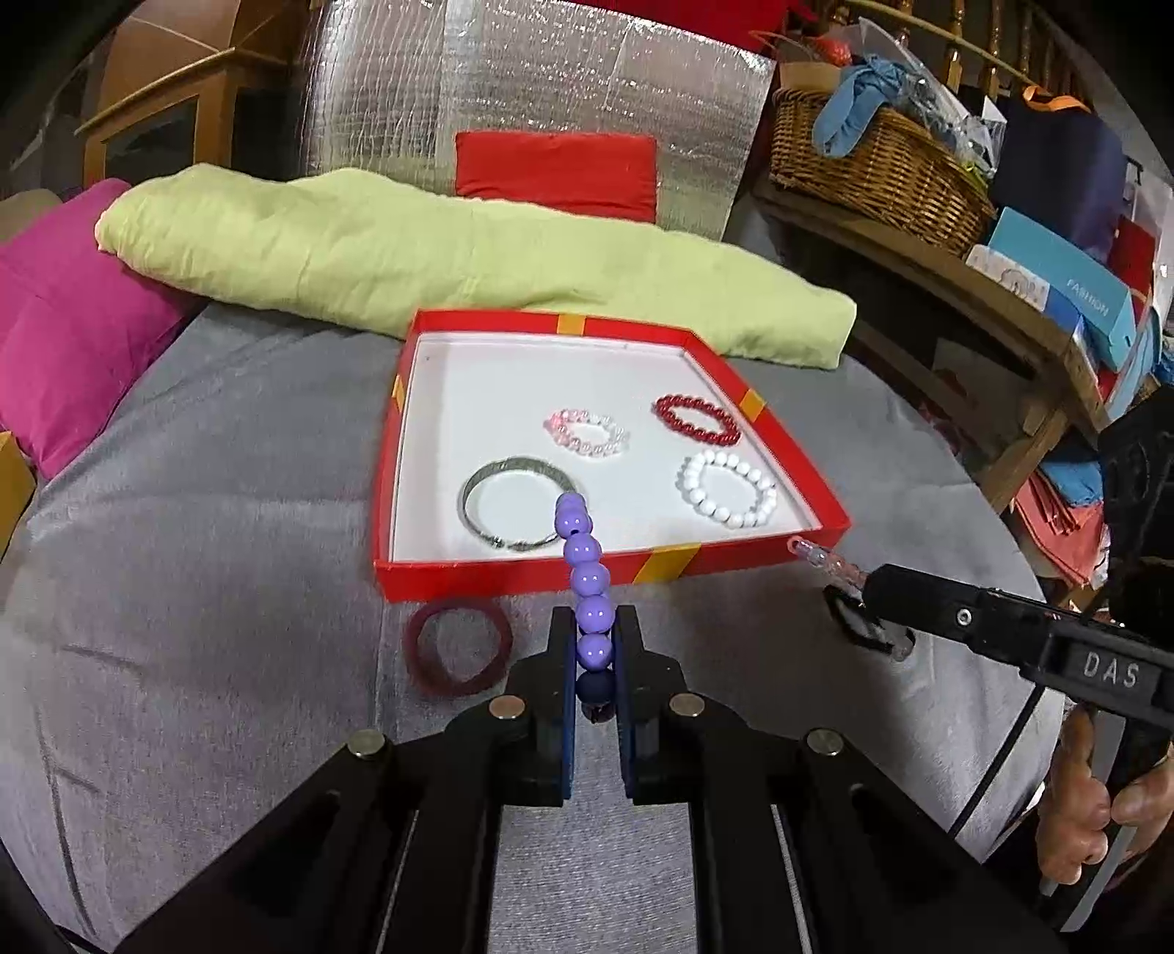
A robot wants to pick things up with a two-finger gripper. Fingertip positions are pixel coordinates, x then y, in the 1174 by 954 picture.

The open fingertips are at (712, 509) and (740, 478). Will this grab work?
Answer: No

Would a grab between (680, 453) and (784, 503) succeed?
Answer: Yes

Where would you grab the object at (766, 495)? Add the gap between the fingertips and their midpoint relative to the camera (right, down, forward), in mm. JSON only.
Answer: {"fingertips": [[672, 462], [784, 524]], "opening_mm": 84, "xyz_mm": [92, -7, 281]}

